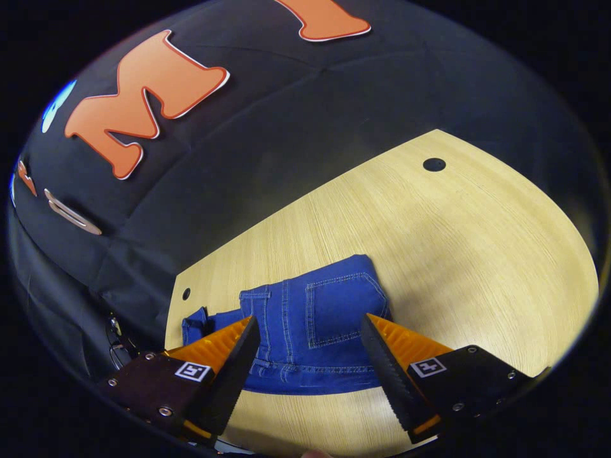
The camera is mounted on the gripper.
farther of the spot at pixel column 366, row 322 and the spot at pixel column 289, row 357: The spot at pixel column 289, row 357.
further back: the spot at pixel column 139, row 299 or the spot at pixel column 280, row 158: The spot at pixel column 139, row 299.
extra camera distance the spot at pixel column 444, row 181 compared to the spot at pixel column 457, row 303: 13 centimeters.
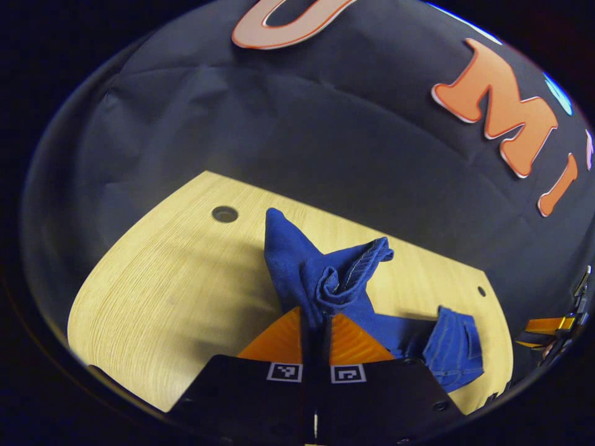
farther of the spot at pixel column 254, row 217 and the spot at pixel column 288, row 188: The spot at pixel column 288, row 188.
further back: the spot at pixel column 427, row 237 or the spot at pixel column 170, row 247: The spot at pixel column 427, row 237.
